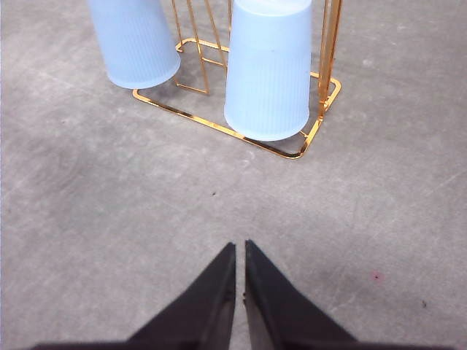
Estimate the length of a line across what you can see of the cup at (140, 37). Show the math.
Real span: about 7.0 cm
Opposite edges: (101, 48), (168, 30)
Span in the image = sqrt((168 - 101)^2 + (48 - 30)^2) = 69 px
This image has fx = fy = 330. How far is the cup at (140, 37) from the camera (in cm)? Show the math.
Distance from the camera = focal length * real span / span in the image = 330 * 7.0 / 69 = 33.5 cm
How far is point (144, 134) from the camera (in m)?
0.37
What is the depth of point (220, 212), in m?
0.31
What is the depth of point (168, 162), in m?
0.35
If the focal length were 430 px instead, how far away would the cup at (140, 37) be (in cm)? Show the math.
Distance from the camera = focal length * real span / span in the image = 430 * 7.0 / 69 = 43.6 cm
